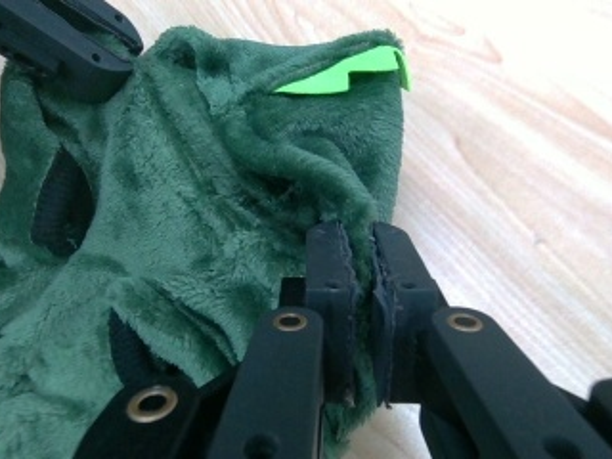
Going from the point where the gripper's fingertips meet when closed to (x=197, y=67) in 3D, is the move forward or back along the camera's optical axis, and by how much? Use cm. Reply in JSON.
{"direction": "forward", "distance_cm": 2.4}

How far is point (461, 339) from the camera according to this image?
6.5cm

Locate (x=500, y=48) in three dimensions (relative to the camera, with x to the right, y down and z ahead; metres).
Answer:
(0.098, -0.091, 0.205)

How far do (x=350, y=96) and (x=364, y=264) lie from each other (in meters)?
0.051

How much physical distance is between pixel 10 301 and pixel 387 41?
0.153m

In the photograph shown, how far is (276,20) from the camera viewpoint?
23.3 centimetres

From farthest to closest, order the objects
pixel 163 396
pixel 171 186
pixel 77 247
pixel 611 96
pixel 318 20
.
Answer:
pixel 318 20 > pixel 611 96 > pixel 77 247 > pixel 171 186 > pixel 163 396

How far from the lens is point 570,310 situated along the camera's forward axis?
0.503ft

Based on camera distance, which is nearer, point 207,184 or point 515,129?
point 207,184

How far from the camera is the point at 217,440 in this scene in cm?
4.7

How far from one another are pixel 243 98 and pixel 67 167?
65 mm

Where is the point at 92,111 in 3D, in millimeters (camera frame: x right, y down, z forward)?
(-72, -40, 142)

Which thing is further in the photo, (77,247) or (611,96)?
(611,96)

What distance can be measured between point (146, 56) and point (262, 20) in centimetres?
11.4

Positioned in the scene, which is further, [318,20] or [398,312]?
[318,20]

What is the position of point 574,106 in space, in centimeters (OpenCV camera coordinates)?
(12.4, -5.7, 18.7)

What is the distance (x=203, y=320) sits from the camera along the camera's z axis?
0.104 meters

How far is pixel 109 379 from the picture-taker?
12.3 cm

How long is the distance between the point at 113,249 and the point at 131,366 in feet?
0.123

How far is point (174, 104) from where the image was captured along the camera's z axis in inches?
5.09

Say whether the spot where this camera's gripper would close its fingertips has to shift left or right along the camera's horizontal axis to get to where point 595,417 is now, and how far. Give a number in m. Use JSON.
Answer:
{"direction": "right", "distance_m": 0.026}

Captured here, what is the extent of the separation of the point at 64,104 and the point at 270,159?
8.1 centimetres

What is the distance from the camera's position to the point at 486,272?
0.163m

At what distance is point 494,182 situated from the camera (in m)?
0.177

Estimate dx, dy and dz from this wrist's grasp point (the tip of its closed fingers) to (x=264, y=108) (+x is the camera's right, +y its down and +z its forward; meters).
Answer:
(-0.024, -0.041, 0.006)

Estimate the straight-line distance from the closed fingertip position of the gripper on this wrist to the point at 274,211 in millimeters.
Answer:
24

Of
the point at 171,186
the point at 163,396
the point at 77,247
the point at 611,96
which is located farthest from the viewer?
the point at 611,96
